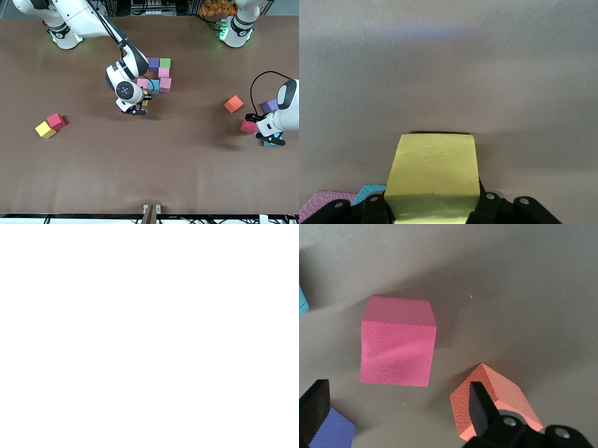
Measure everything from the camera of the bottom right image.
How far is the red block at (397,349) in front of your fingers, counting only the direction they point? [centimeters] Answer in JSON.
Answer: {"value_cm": 3.3}
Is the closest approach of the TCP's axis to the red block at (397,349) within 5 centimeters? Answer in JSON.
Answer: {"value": true}
